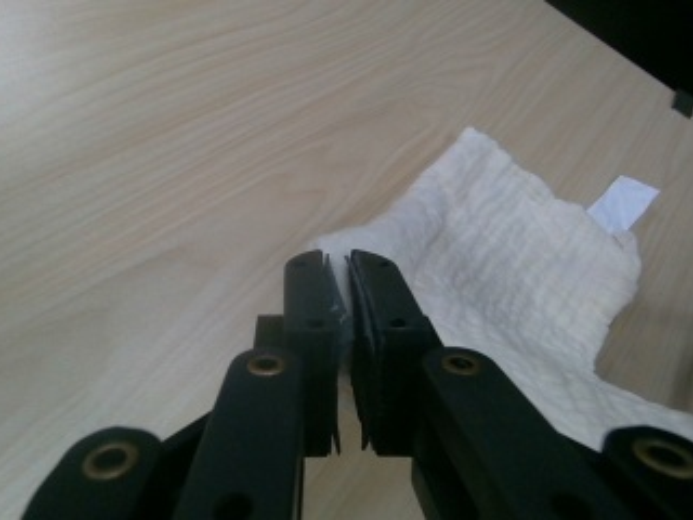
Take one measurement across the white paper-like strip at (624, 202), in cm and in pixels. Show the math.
Actual span ~ 2.9 cm
Opposite edges: (608, 188), (638, 216)
Apparent span = sqrt((638 - 608)**2 + (216 - 188)**2) = 41 px
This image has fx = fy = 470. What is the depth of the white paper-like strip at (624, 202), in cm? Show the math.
Distance from the camera = focal length * actual span / apparent span = 470 * 2.9 / 41 = 33.2 cm
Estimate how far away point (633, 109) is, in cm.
43.1
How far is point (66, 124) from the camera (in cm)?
24.0
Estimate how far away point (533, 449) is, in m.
0.053
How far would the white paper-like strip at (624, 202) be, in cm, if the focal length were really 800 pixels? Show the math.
Distance from the camera = focal length * actual span / apparent span = 800 * 2.9 / 41 = 56.6 cm
